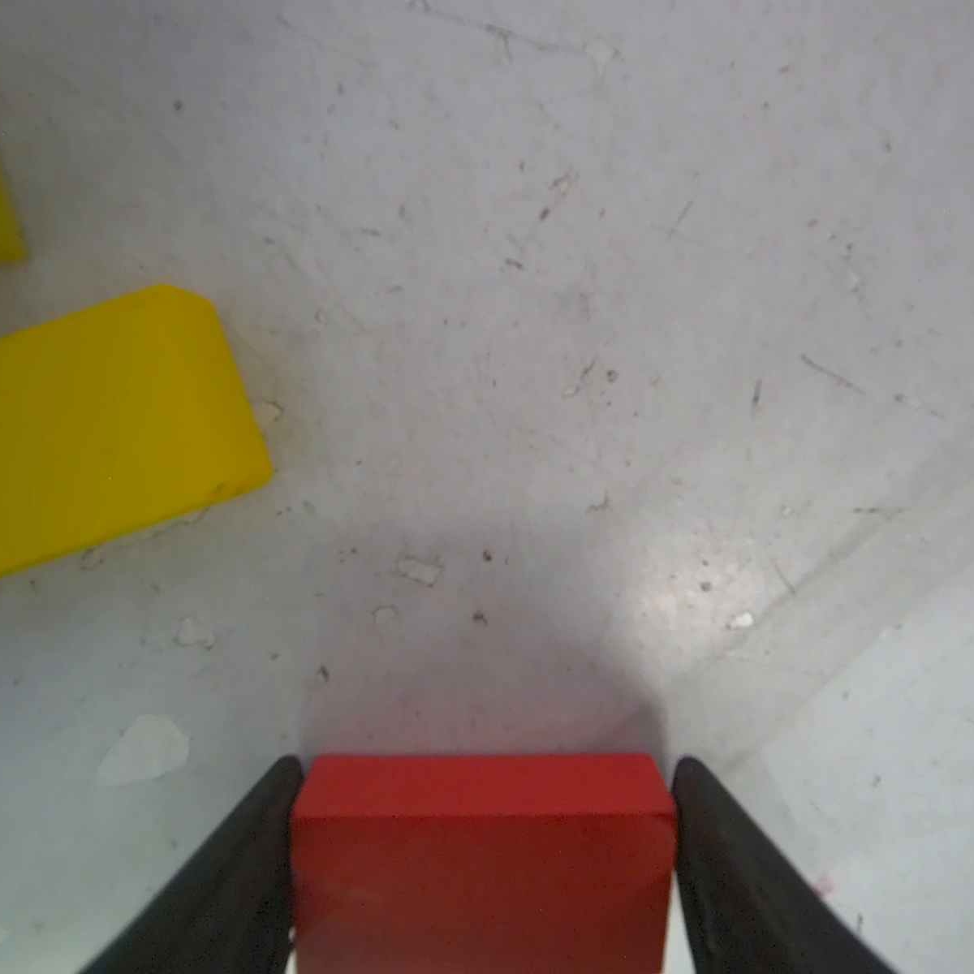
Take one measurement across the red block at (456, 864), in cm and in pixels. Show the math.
Physical size ~ 5.8 cm
Endpoints: (292, 864), (673, 864)
Apparent size = 673 - 292 = 381 px
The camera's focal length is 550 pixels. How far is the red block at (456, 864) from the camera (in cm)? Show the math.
Depth = focal length * physical size / apparent size = 550 * 5.8 / 381 = 8.4 cm
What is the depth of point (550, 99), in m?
0.083
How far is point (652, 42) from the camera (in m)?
0.083
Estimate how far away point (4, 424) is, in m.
0.073
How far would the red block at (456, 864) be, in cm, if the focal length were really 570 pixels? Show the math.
Depth = focal length * physical size / apparent size = 570 * 5.8 / 381 = 8.7 cm
